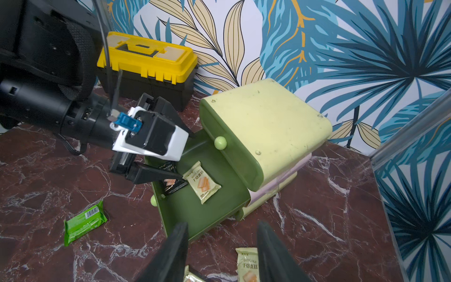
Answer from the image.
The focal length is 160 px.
> Cutting a strip off one side of this photo to lose the bright green packet located at [91, 218] but keep the pale yellow packet located at [205, 187], which side should I cut, right or left?
left
> Pushing the bright green packet located at [91, 218] rightward: does that bring it nearer the image centre?
yes
